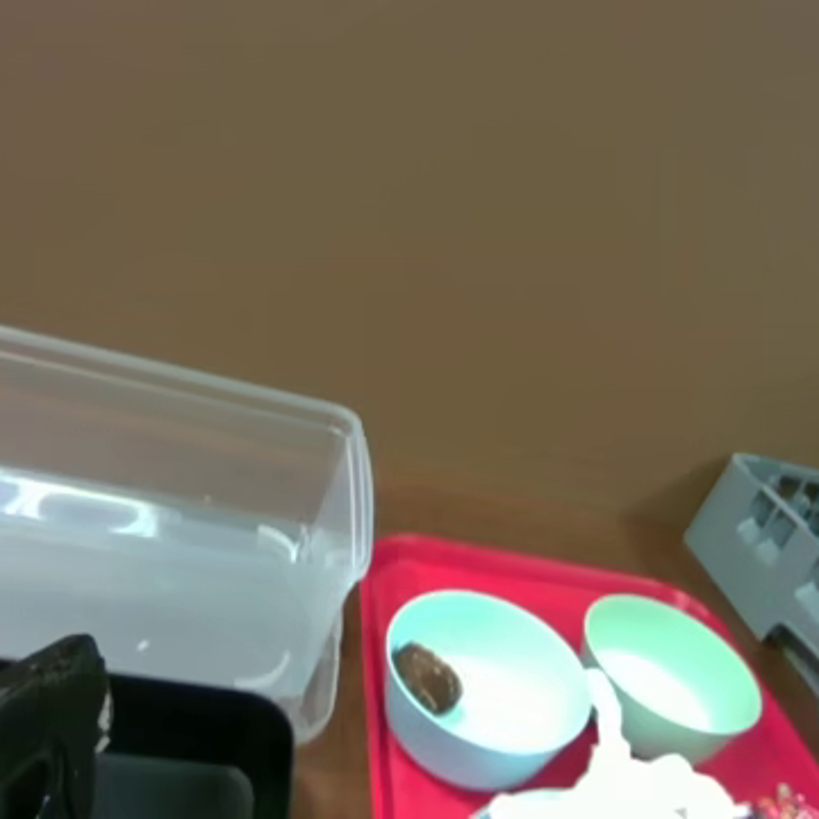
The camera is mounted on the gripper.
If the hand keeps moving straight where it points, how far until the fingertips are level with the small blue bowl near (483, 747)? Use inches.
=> 7.0 inches
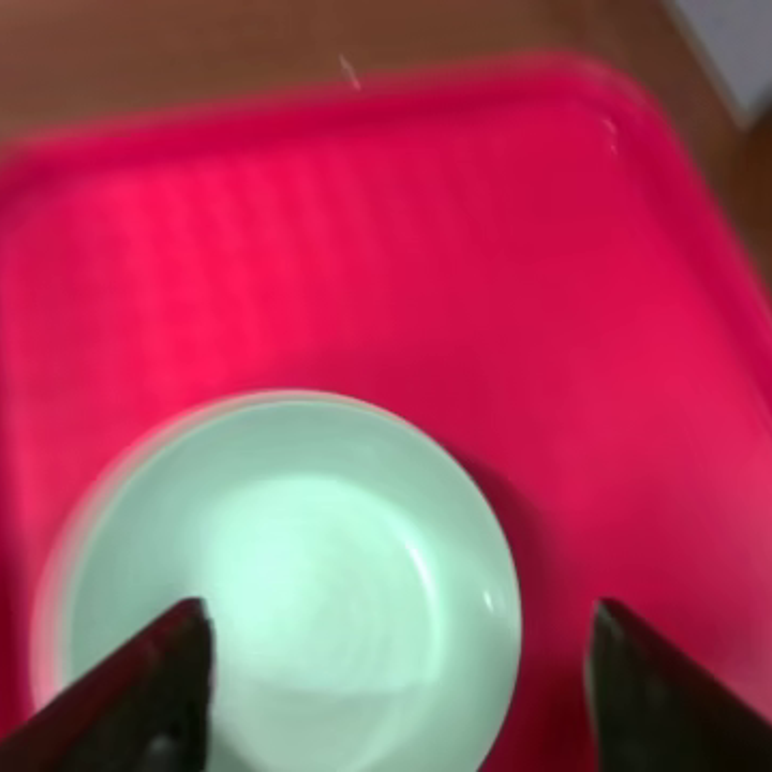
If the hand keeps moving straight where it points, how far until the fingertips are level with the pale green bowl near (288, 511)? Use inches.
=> 4.6 inches
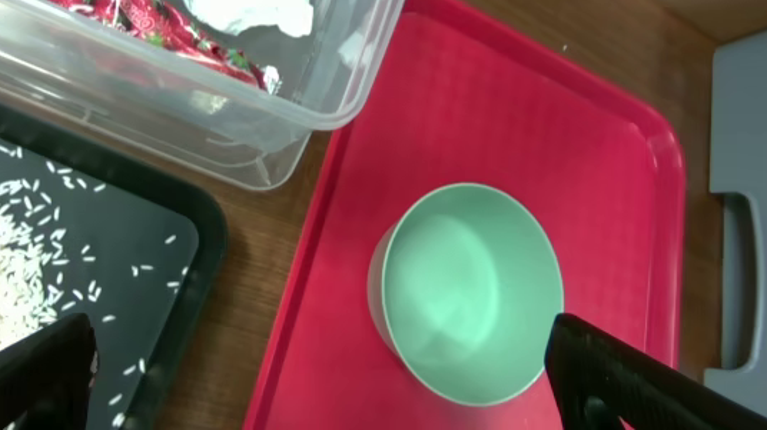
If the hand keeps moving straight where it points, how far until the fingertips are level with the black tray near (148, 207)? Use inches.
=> 5.8 inches
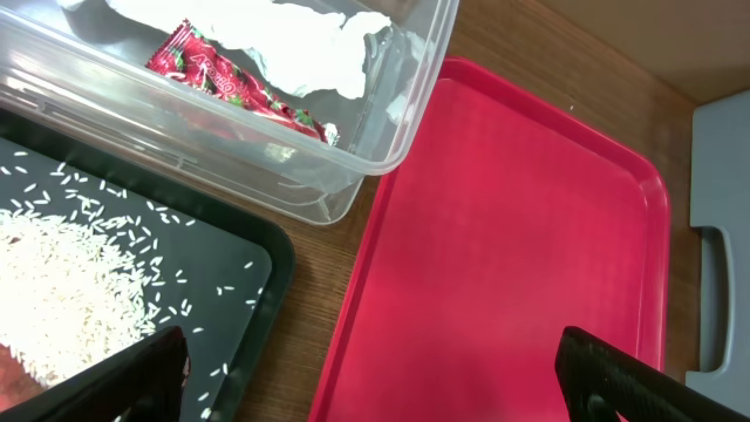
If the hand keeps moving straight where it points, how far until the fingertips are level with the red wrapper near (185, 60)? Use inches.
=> 7.7 inches
